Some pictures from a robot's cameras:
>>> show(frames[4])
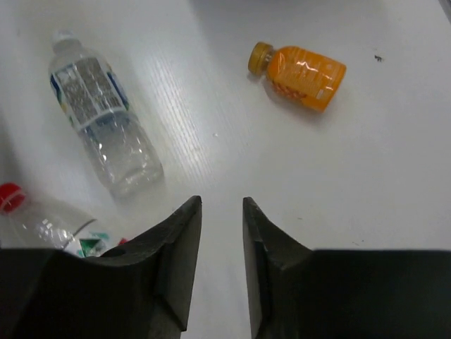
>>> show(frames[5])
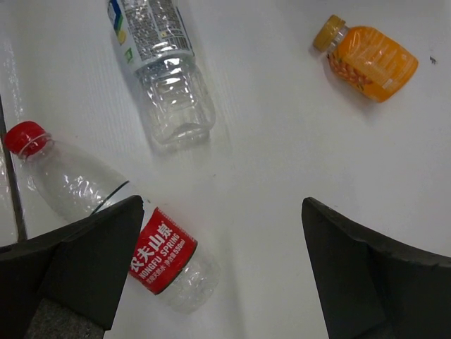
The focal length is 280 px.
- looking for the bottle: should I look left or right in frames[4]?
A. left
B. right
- A
